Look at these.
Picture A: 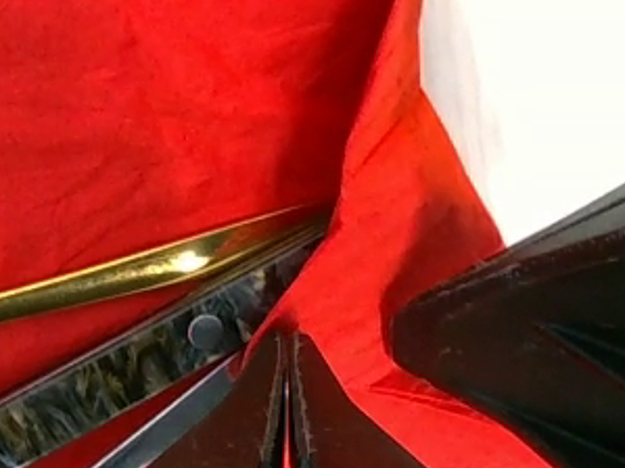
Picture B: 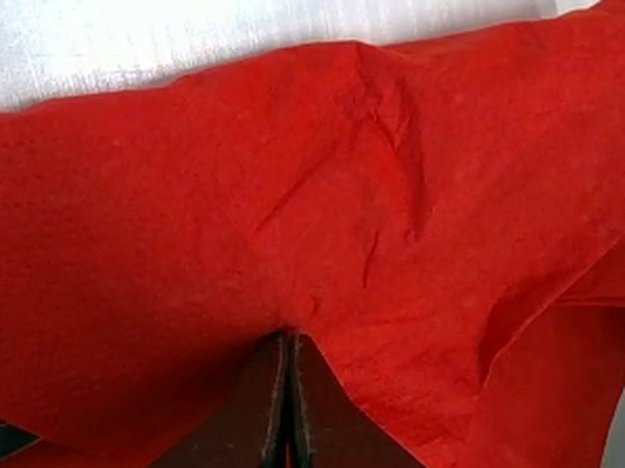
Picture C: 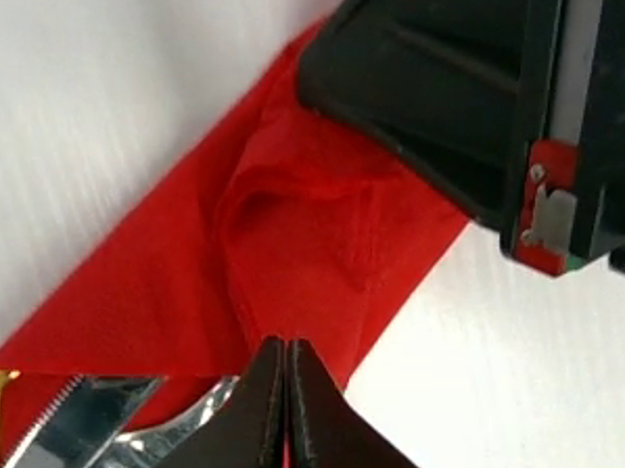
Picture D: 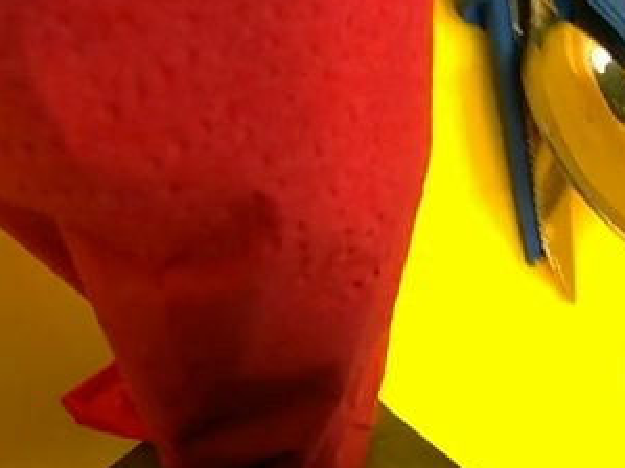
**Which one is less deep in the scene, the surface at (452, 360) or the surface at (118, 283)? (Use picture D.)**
surface at (118, 283)

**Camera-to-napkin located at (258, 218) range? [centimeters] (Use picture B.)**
13.6

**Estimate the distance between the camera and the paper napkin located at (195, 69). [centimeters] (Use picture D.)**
6.1

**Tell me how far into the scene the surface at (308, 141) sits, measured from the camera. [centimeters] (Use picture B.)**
14.0

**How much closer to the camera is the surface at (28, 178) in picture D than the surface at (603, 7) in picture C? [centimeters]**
3.7

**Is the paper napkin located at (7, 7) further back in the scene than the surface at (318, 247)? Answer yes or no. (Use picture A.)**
no

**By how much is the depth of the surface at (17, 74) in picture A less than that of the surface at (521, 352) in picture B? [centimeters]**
5.1

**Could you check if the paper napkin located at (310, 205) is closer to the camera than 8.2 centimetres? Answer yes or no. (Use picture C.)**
no

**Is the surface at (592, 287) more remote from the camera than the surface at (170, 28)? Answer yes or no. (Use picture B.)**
yes

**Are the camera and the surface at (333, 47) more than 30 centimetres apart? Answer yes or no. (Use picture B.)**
no

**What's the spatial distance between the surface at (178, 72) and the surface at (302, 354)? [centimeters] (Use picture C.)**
9.0

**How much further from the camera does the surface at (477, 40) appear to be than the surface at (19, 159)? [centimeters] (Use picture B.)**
4.1

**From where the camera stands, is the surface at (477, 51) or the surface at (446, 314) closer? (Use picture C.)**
surface at (477, 51)

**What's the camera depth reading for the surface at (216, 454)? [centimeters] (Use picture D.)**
7.8

